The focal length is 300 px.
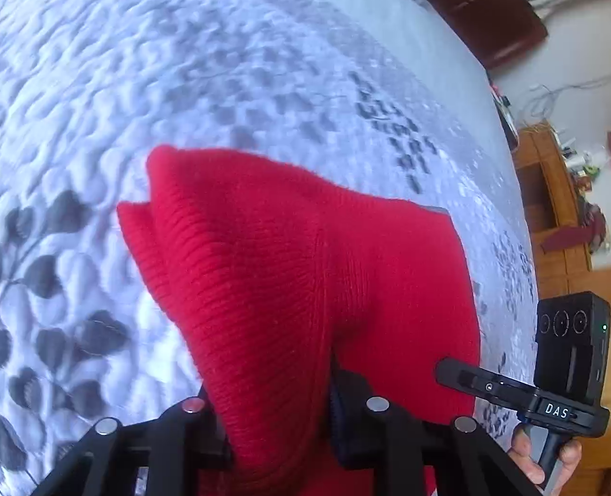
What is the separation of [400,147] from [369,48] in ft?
0.666

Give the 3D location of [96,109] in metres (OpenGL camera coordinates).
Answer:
(-0.126, 0.089, -0.133)

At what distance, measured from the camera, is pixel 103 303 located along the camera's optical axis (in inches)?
4.62

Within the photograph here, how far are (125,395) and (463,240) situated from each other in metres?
0.452

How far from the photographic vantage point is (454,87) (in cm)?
65.1

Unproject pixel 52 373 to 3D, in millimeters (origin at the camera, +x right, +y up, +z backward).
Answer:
(-115, -55, -88)

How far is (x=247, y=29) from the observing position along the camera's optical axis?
24.2cm

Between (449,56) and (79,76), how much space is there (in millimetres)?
1040

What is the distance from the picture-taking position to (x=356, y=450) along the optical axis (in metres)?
0.064

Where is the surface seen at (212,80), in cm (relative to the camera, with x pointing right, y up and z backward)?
(-7.1, 13.6, -20.0)

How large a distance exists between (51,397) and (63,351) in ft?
0.079

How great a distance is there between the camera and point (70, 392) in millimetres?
92

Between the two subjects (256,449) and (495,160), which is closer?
(256,449)

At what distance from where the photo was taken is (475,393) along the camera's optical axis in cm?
15.3

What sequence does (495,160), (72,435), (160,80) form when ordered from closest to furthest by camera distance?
(72,435)
(160,80)
(495,160)

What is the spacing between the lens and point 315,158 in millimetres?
255

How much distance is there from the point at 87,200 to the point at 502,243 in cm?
66.1

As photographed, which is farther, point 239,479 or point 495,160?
point 495,160

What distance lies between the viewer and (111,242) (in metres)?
0.127

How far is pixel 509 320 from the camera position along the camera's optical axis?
46.8 cm

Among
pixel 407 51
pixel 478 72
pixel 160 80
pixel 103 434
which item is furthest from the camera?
pixel 478 72

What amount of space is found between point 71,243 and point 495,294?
22.08 inches
